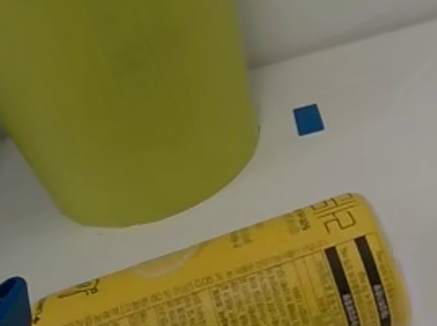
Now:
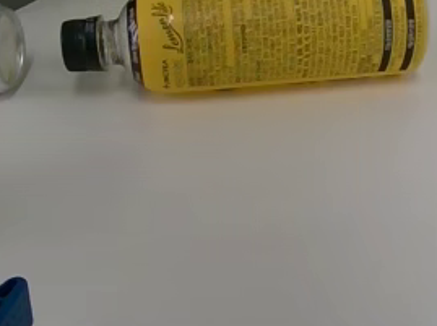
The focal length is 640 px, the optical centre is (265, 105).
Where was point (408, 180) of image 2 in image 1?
out of view
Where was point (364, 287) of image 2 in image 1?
out of view
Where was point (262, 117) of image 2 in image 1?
out of view
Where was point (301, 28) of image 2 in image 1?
out of view
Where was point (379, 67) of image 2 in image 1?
out of view
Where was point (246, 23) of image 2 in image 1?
out of view
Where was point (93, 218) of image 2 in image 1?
out of view
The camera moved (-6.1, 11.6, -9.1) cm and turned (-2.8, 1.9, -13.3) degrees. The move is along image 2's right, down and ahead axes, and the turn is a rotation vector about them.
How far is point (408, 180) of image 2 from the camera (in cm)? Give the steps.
In image 1: out of view, so can't triangulate
Depth ≈ 31.3 cm
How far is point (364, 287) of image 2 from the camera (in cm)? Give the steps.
In image 1: out of view, so can't triangulate
Depth ≈ 25.8 cm
